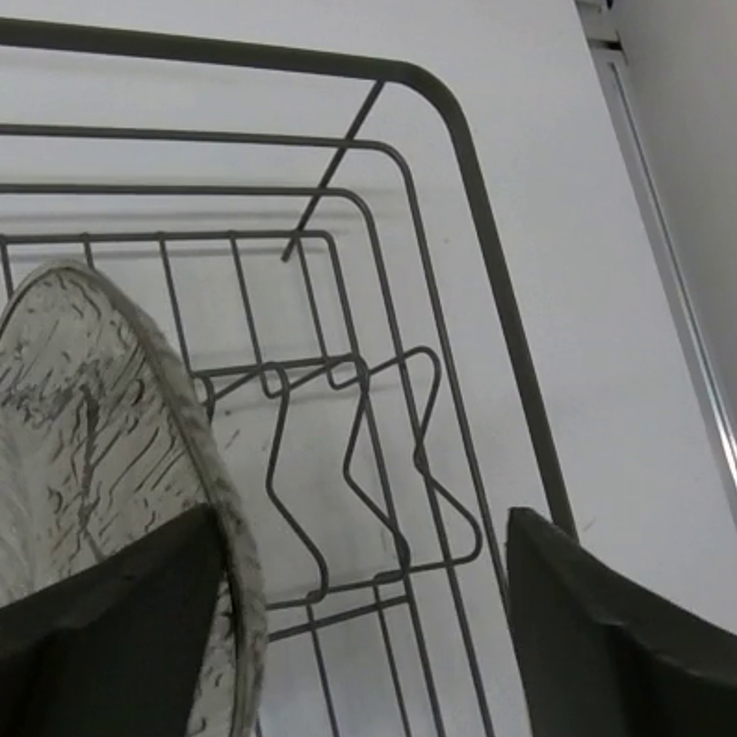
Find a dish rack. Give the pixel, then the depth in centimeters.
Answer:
(466,177), 27cm
